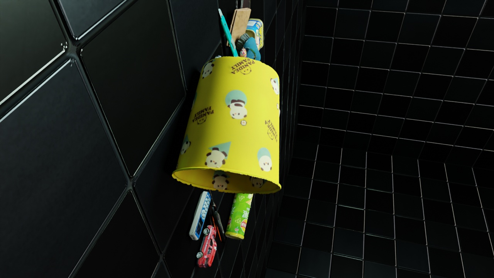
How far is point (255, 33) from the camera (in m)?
1.103
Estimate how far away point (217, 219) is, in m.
1.012
